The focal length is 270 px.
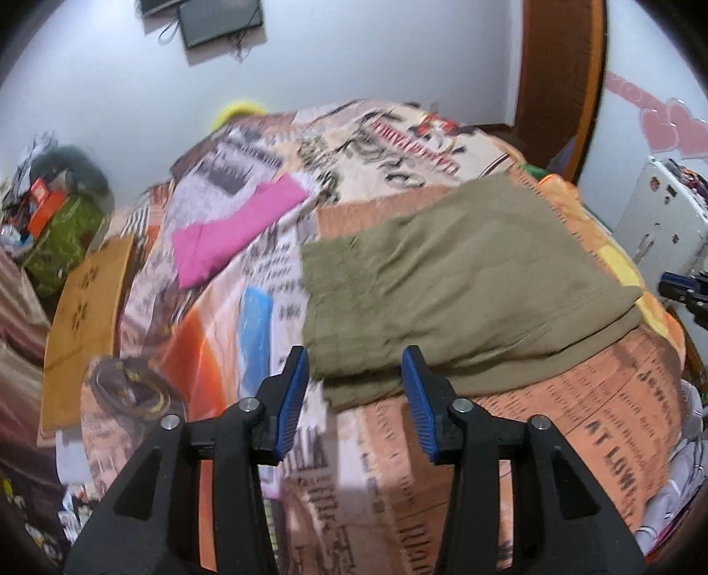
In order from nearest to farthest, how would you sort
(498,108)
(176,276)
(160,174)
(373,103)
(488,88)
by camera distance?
1. (176,276)
2. (373,103)
3. (160,174)
4. (488,88)
5. (498,108)

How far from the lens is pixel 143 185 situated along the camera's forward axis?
114.2cm

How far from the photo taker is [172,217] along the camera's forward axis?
499mm

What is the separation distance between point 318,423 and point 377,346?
0.067 meters

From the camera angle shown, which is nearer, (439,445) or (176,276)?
(439,445)

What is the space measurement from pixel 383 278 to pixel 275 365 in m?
0.115

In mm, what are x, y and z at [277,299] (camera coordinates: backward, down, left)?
(-272, 16, 80)

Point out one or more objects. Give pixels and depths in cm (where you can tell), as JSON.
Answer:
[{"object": "folded bright pink cloth", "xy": [239, 230], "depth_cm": 39.6}, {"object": "bed", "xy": [620, 389]}, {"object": "green box", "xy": [62, 239]}, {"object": "light blue strip", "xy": [257, 336], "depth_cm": 24.8}, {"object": "olive-green cotton pants", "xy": [443, 288], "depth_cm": 19.5}]

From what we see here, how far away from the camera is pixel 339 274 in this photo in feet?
0.766

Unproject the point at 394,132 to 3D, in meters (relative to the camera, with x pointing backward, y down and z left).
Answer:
(-0.552, -0.348, -0.090)

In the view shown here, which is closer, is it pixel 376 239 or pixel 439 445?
pixel 439 445

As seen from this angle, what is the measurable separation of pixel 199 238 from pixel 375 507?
1.562 ft

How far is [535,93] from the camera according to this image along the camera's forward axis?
1.395m

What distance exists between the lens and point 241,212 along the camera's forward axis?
448 millimetres

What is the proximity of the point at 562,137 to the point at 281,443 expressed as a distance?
2377 millimetres

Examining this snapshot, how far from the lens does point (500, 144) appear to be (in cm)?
48.3

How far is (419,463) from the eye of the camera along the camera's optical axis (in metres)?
0.136

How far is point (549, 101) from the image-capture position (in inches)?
51.74
